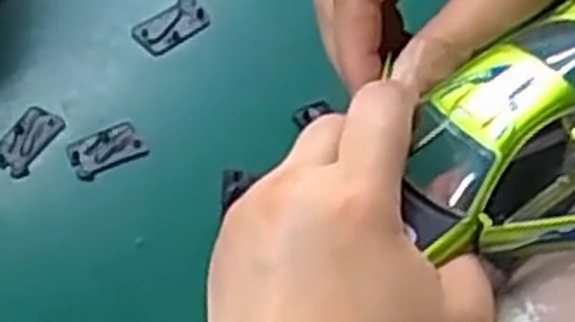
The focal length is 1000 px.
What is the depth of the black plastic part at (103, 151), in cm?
45.2
